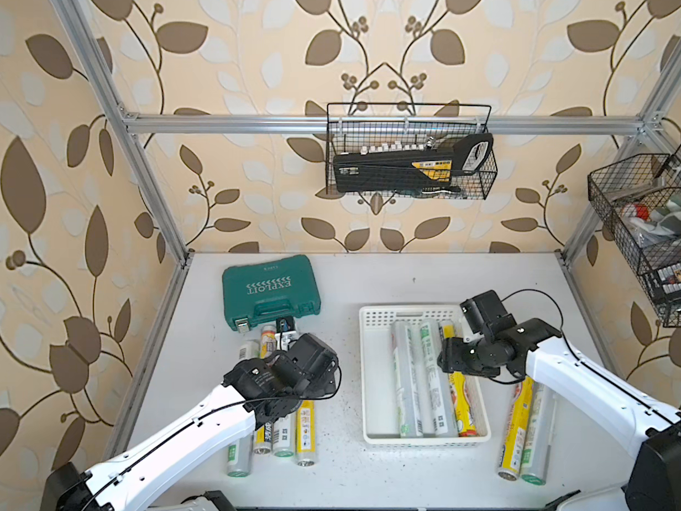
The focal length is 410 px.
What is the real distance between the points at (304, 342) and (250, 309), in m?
0.49
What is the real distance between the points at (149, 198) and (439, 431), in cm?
92.1
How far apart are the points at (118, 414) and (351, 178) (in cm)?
77.4
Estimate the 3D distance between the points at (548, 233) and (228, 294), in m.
0.94
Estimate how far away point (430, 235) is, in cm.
120.8
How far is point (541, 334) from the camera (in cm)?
60.1
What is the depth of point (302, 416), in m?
0.88
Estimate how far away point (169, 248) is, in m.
1.22
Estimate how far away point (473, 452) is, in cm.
86.1
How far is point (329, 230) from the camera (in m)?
1.20
